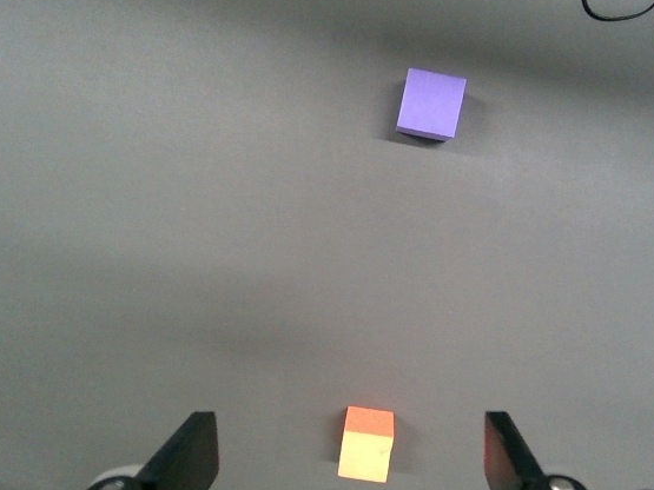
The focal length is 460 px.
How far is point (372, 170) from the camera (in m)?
0.549
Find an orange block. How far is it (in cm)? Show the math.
Location: (369, 445)
Endpoints: (361, 479), (372, 409)
Size in pixels = sqrt((372 - 361)^2 + (479 - 409)^2) = 71 px
Real size ≈ 8.4 cm
Depth = focal length * real size / size in pixels = 460 * 8.4 / 71 = 54.4 cm
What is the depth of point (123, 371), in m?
0.604
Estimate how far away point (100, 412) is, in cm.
61.5
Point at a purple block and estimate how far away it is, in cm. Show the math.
Location: (431, 104)
Endpoints: (424, 138), (437, 73)
Size in pixels = sqrt((437 - 424)^2 + (138 - 73)^2) = 66 px
Real size ≈ 6.7 cm
Depth = focal length * real size / size in pixels = 460 * 6.7 / 66 = 46.7 cm
